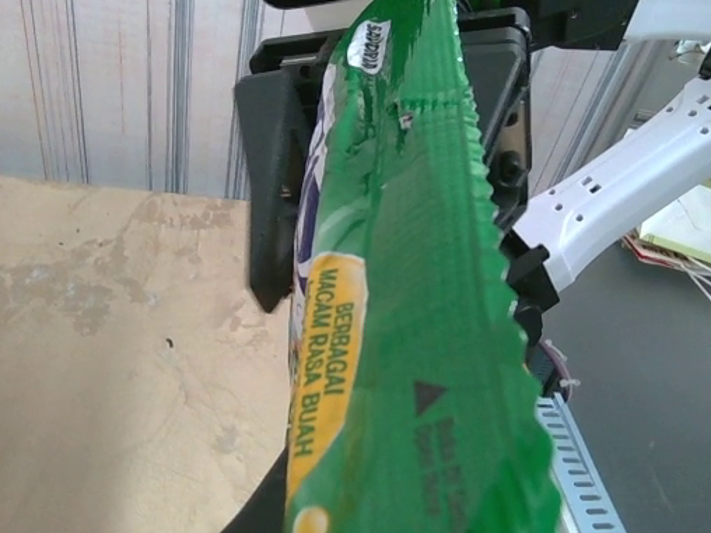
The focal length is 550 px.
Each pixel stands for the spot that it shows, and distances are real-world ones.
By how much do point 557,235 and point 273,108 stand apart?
0.28 m

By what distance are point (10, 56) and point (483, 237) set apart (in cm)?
67.1

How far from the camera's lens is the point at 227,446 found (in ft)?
1.32

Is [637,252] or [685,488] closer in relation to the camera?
[685,488]

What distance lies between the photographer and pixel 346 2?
16.6cm

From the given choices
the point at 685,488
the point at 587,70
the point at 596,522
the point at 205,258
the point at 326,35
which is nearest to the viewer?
the point at 326,35

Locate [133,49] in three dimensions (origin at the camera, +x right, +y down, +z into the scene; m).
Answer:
(-0.240, -0.235, 0.585)

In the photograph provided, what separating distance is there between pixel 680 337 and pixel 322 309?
669mm

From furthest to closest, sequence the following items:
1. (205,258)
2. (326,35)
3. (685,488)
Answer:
(205,258) > (685,488) > (326,35)

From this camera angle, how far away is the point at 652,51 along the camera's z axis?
62.9cm

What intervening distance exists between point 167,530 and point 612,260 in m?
0.62

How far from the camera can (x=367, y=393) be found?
0.215ft

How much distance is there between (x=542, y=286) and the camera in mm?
397

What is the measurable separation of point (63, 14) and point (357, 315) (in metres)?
0.63

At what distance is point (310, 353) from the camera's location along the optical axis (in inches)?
2.91

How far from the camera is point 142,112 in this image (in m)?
0.63

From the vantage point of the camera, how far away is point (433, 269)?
0.07m

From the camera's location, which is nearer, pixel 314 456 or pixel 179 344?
pixel 314 456

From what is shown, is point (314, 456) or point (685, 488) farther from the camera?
point (685, 488)

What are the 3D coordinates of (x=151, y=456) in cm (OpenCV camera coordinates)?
(-14.0, 13.1, 38.6)

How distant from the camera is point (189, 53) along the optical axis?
59.6 centimetres

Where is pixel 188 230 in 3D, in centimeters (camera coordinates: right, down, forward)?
(-17.7, -3.9, 58.3)

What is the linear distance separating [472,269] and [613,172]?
1.277 feet
